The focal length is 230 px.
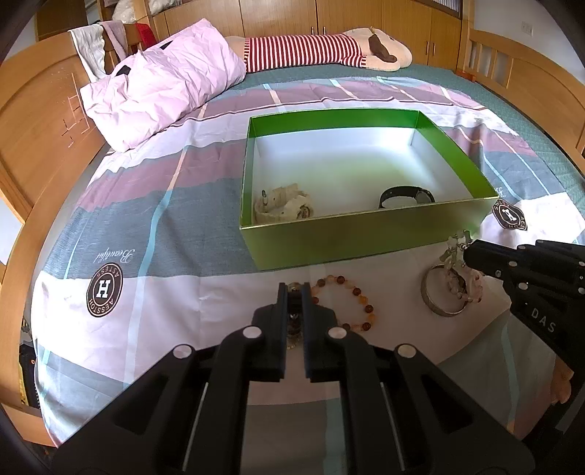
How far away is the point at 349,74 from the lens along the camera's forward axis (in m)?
0.680

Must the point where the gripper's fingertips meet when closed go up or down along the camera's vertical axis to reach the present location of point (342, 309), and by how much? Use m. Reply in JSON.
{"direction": "down", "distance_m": 0.037}

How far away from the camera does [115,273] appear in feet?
0.768

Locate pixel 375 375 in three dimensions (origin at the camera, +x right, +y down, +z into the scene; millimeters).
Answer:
(26, 45, 57)

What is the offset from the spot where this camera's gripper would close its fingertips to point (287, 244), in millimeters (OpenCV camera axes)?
(-4, -25, 63)

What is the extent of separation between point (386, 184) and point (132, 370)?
0.394 m

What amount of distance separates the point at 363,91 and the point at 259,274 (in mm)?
596

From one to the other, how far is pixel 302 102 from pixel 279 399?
22.64 inches

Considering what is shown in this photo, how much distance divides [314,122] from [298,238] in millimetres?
208

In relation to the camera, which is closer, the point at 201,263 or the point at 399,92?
the point at 201,263

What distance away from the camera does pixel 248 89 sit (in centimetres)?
59.0

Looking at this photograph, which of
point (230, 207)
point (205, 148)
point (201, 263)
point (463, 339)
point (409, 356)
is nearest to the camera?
point (409, 356)

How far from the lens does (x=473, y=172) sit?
20.8 cm

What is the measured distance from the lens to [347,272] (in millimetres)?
220

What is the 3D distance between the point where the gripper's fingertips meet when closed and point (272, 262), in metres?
0.088

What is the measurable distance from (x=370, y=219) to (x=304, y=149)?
0.211 meters

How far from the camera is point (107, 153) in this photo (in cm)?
47.9

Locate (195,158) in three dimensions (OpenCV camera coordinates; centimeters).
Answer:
(-17.8, -13.7, 37.1)

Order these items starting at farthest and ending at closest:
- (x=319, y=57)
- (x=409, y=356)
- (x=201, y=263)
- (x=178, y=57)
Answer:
(x=319, y=57)
(x=178, y=57)
(x=201, y=263)
(x=409, y=356)

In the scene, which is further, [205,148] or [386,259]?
[205,148]

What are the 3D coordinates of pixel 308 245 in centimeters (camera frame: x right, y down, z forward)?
(1.4, 1.1, 19.8)

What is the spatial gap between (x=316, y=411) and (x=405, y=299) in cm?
13.5

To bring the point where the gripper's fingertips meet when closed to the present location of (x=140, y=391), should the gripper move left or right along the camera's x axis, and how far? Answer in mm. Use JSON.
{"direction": "left", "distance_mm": 47}

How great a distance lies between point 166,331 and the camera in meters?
0.190

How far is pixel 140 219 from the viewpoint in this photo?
0.950 feet

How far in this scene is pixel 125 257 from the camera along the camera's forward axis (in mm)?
250

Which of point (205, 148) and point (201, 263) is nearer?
point (201, 263)
